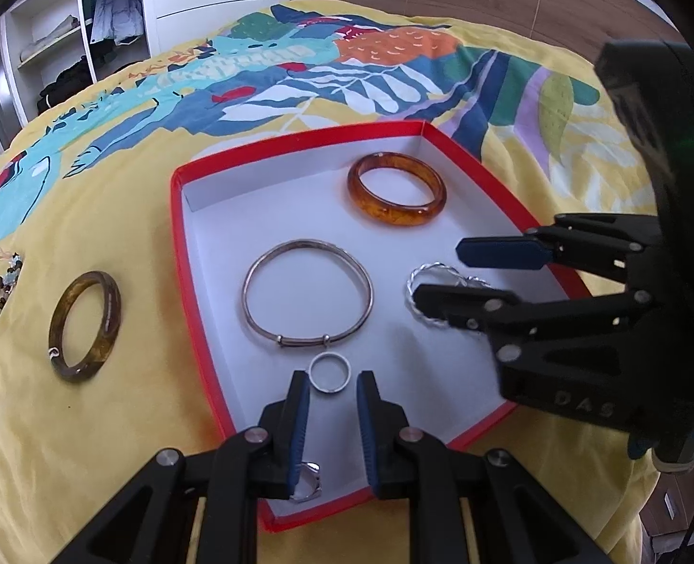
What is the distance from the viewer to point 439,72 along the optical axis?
14.47 inches

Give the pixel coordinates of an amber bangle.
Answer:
[397, 189]

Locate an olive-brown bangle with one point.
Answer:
(85, 326)

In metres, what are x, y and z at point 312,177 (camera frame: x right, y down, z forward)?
(-0.026, -0.080, 0.213)

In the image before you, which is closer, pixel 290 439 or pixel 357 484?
pixel 290 439

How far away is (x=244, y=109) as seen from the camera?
0.274 m

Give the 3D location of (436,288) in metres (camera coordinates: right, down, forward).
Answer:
(0.041, 0.003, 0.131)

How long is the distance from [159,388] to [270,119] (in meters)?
0.268

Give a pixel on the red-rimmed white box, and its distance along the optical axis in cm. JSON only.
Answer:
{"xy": [180, 249], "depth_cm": 12.7}

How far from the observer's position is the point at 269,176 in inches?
7.85

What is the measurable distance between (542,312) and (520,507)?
63 millimetres

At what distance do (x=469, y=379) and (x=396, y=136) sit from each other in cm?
19.1

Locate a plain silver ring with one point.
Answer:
(330,374)

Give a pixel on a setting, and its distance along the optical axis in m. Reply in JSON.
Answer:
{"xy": [307, 483], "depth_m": 0.104}

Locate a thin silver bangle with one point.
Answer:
(307,300)

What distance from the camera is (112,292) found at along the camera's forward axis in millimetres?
137

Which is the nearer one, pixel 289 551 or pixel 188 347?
pixel 289 551

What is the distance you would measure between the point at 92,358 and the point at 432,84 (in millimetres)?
504

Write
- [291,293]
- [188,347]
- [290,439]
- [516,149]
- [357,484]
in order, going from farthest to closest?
[516,149] → [291,293] → [188,347] → [357,484] → [290,439]

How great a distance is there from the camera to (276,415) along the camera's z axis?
0.290 feet

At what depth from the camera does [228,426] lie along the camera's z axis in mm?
91

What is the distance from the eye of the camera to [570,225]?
128 mm

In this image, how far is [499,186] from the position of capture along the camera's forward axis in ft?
0.592
